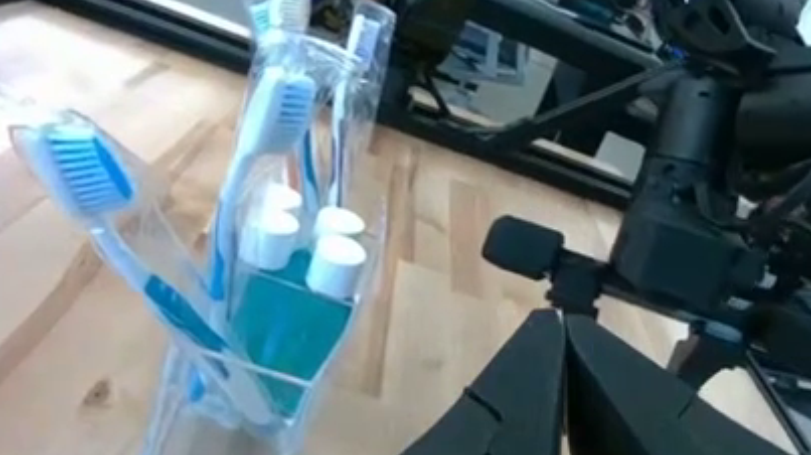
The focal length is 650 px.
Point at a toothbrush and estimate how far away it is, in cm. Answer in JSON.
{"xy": [79, 170], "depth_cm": 17.3}
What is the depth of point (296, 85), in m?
0.192
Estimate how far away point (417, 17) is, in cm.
67.3
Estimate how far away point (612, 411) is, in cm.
7.4
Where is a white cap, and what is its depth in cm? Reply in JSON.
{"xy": [339, 260], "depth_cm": 29.2}
